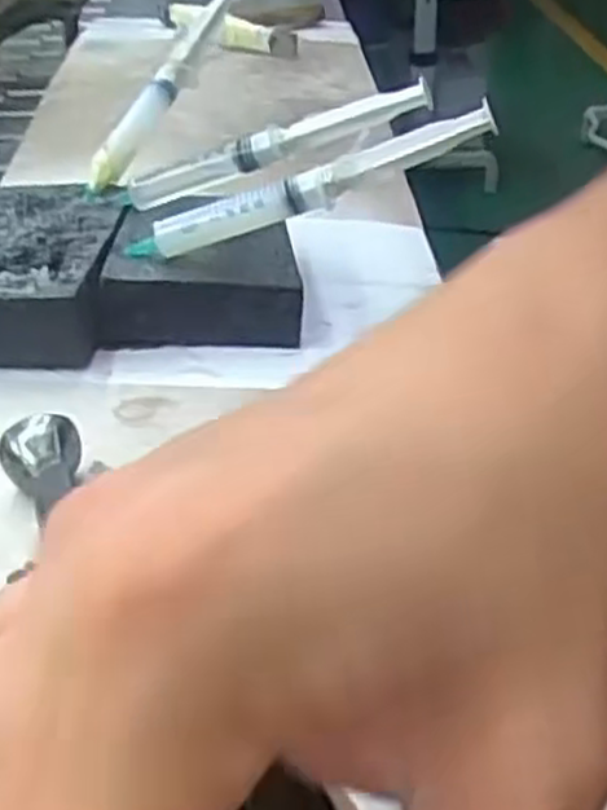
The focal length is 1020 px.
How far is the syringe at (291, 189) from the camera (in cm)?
43.3
